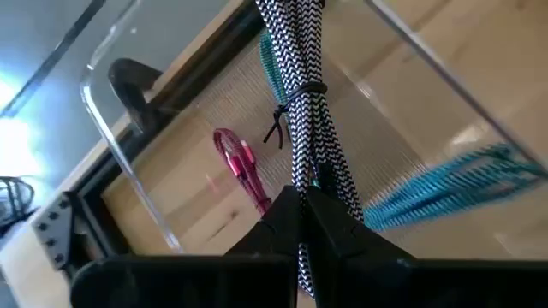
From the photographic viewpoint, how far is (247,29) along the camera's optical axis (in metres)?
0.250

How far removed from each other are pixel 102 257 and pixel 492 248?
352 mm

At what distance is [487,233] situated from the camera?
0.650ft

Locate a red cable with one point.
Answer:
[243,167]

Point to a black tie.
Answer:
(295, 96)

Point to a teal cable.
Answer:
(455, 184)

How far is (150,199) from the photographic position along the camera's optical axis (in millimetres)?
287

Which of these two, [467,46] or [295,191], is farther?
[467,46]

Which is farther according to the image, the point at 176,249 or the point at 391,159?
the point at 176,249

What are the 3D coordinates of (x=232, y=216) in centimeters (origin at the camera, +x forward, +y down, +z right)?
(25.9, 5.6, -4.1)

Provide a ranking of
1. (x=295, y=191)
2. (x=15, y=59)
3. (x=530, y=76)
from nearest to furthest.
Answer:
(x=295, y=191) → (x=530, y=76) → (x=15, y=59)

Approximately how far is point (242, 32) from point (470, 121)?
0.201 meters

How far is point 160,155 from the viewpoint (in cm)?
28.4

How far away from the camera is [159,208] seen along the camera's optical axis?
0.284 m

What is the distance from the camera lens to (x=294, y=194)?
0.315 ft

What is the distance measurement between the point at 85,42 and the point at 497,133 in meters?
1.749

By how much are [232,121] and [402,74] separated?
0.151 meters

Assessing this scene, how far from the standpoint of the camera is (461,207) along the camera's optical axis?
117 mm

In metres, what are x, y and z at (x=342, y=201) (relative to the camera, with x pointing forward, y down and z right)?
(0.107, 0.017, 0.026)

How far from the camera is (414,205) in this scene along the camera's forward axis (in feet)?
0.413
